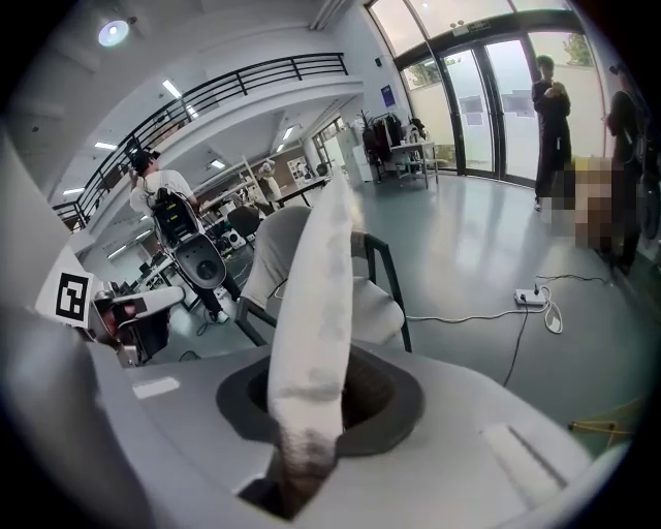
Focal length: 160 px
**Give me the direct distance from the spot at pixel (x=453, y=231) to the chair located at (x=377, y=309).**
roughly 138 cm

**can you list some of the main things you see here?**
people, chairs, tables, glass doors, a power strip, cables, a railing

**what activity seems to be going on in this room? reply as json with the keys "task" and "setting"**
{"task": "someone wearing a backpack-like rig seems to be working with or testing robot equipment", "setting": "indoor lab or workshop"}

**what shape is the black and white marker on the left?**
roughly square

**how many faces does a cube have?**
a cube has six faces.

